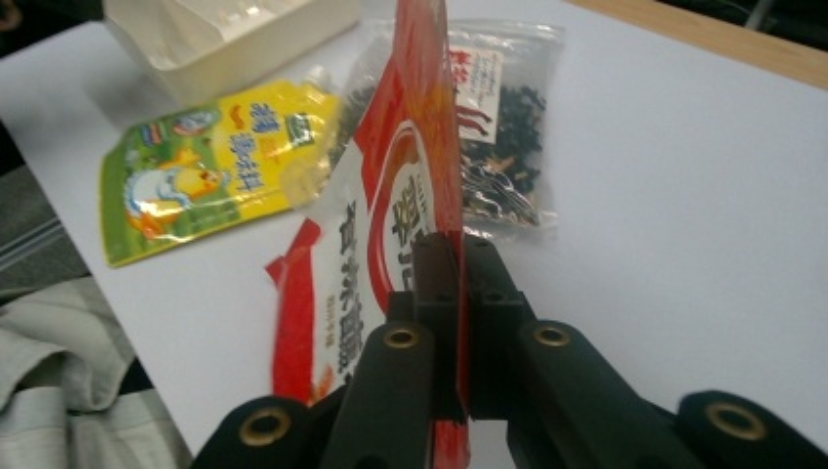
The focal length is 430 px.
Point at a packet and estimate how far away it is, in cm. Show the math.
Location: (217, 165)
Edges: (101, 204), (334, 126)
Size in the image = sqrt((334 - 101)**2 + (204 - 126)**2) = 246 px
True size ~ 18.4 cm
Depth = focal length * true size / size in the image = 430 * 18.4 / 246 = 32.2 cm
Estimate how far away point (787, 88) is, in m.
0.34
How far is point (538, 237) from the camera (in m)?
0.28
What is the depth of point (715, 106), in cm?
33.8
